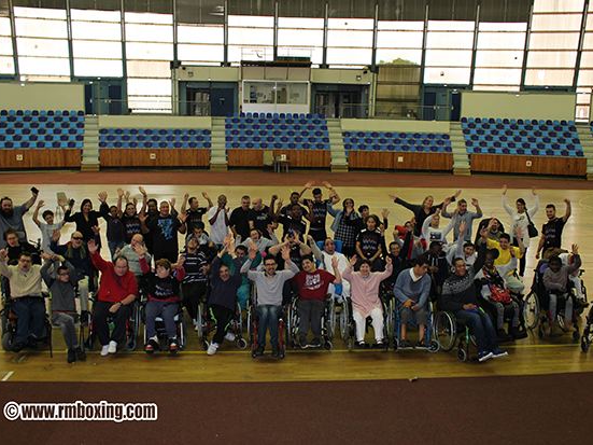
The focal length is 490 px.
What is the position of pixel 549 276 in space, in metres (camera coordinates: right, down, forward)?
(3.77, 0.80, 7.22)

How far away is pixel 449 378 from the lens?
6009mm

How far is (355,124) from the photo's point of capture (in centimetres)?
3138

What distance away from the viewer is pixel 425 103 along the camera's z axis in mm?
34710

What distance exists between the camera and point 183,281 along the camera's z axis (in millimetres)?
7404

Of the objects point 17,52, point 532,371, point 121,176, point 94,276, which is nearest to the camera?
point 532,371

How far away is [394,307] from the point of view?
693cm

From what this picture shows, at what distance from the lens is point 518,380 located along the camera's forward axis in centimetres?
598

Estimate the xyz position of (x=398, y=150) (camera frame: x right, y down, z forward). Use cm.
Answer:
(626, -442, 2975)

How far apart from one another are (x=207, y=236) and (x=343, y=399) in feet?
13.3

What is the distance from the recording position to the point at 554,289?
7.21 m

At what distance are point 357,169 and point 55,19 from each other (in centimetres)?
2205

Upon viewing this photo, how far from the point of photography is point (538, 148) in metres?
29.5

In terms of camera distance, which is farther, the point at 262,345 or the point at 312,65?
the point at 312,65

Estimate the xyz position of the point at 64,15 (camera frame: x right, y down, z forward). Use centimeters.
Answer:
(-1528, -1359, 3212)

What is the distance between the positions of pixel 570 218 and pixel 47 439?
16.5 metres

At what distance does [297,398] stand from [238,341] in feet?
5.27

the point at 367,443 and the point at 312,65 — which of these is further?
the point at 312,65

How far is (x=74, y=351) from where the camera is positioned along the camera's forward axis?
6.35 m

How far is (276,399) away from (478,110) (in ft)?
99.9

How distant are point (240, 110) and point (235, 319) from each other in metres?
27.0

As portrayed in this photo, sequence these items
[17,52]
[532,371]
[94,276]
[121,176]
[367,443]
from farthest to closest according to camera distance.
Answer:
1. [17,52]
2. [121,176]
3. [94,276]
4. [532,371]
5. [367,443]

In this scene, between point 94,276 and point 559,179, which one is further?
point 559,179
